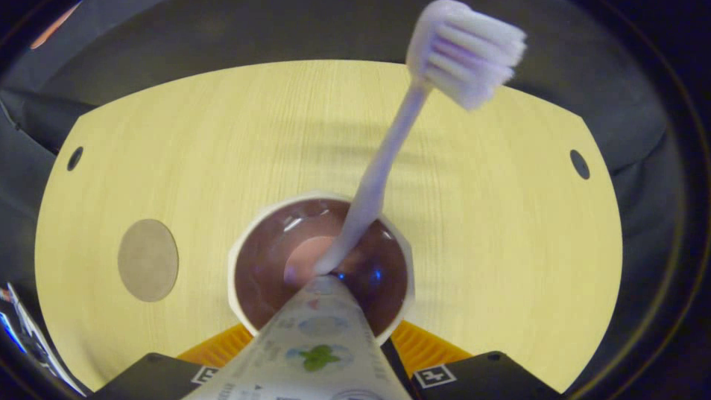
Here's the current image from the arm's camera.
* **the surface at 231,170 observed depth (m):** 0.199
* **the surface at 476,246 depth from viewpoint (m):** 0.195
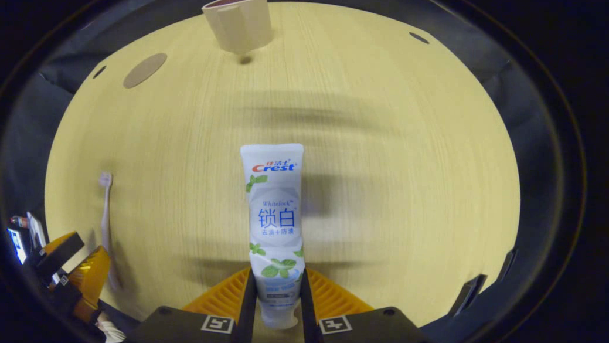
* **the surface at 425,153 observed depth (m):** 0.163
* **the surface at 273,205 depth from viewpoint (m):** 0.114
